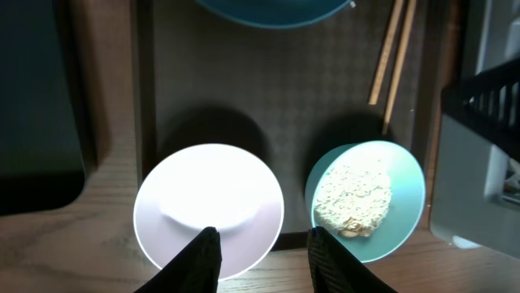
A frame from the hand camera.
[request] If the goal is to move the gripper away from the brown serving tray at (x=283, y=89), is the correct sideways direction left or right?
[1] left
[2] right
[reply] 1
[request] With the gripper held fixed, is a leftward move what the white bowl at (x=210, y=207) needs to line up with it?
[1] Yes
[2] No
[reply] 2
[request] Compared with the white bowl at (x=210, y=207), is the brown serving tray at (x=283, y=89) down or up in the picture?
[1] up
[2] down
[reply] 1
